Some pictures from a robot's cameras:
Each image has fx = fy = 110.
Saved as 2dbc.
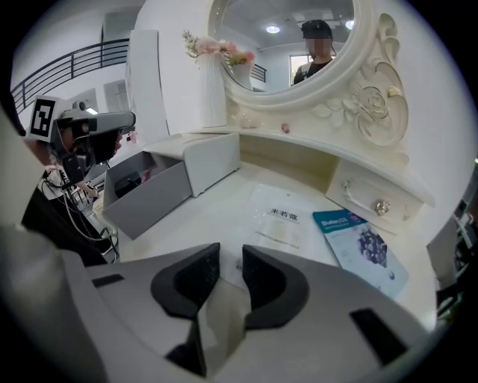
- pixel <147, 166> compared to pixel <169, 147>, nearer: Pixel <169, 147>.
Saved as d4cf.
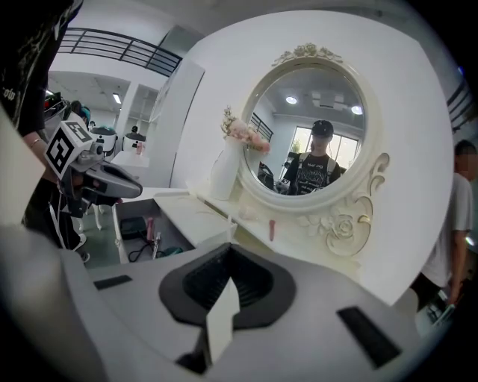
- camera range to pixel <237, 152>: 39.4 cm.
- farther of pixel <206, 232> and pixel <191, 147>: Pixel <191, 147>.
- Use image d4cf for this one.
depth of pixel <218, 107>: 59.5 cm.
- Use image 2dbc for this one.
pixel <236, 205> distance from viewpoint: 16.7 cm.
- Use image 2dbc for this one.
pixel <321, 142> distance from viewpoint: 13.5 cm.
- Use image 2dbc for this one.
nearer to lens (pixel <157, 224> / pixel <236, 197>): Pixel <157, 224>.
